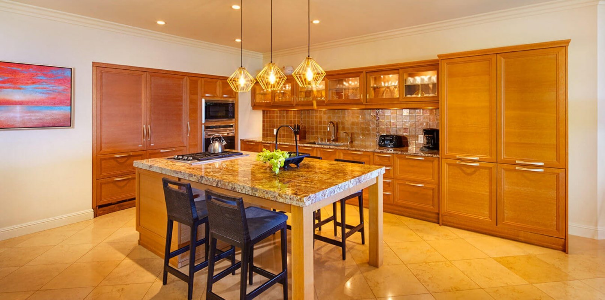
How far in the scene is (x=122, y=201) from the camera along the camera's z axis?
455 centimetres

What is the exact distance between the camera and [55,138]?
3.84 meters

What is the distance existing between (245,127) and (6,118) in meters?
3.44

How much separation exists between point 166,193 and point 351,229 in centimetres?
180

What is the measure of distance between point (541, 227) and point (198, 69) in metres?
5.17

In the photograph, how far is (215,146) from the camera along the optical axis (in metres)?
3.54

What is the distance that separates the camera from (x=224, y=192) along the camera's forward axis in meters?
2.30

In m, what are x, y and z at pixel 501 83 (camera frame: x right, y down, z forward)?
(2.12, -0.71, 3.33)

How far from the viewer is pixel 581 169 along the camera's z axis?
346cm

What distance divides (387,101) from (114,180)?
4.03 metres

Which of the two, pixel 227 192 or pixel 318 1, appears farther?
pixel 318 1

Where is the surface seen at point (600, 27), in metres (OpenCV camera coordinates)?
(3.18, -1.30, 3.33)

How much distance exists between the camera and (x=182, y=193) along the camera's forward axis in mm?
2293

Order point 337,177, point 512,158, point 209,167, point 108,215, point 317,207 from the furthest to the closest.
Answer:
point 108,215 → point 512,158 → point 209,167 → point 337,177 → point 317,207

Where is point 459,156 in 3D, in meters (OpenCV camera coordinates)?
(1.83, 0.07, 3.64)

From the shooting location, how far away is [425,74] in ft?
13.6

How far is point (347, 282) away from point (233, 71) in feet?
14.6

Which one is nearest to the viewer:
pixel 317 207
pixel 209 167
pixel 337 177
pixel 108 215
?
pixel 317 207

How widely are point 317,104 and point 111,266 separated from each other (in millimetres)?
3624

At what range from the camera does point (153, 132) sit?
475 centimetres

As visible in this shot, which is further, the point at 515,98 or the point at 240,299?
the point at 515,98

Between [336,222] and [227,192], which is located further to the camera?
[336,222]

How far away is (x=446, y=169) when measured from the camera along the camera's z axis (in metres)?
3.74
